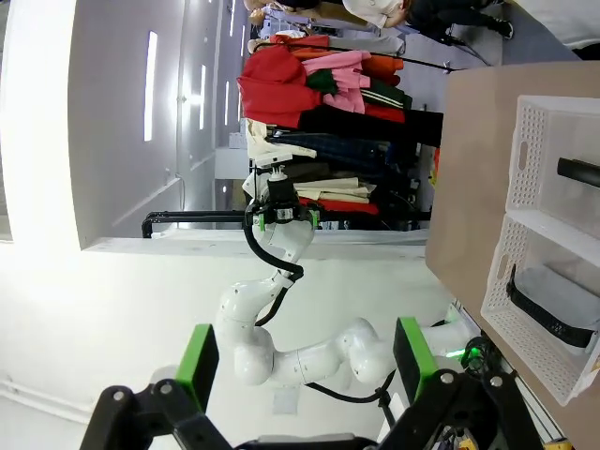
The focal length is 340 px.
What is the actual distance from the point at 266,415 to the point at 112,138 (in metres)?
2.359

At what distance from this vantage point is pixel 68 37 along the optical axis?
1419mm

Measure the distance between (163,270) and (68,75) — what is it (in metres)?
1.336

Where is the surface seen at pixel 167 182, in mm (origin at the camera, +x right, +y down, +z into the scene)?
(-1569, -566, 3725)

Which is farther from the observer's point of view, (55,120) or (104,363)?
(104,363)

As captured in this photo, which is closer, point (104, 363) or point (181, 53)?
point (104, 363)

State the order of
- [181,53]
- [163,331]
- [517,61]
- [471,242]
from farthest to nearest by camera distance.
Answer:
[181,53] → [163,331] → [517,61] → [471,242]

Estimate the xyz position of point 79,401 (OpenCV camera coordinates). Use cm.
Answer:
(-193.7, 148.6, 222.8)

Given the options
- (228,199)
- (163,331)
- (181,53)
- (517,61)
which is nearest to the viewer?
(517,61)

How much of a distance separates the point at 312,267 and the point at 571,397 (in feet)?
5.533

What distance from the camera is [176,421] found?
3.26 inches

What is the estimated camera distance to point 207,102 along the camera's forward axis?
5.184 meters

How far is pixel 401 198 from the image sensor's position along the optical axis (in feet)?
9.669

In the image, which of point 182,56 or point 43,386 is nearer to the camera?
point 43,386

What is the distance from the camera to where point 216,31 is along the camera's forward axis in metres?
4.974

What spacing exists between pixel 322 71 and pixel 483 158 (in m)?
1.256

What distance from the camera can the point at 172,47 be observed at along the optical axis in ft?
10.834

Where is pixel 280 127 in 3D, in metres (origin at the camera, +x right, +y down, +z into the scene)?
(-0.120, -0.587, 1.875)

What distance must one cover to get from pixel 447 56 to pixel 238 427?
10.808ft

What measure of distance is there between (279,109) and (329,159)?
0.404 m

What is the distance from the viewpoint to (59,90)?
4.965 feet

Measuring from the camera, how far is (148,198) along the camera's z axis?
3116 millimetres

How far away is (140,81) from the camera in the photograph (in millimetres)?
2586
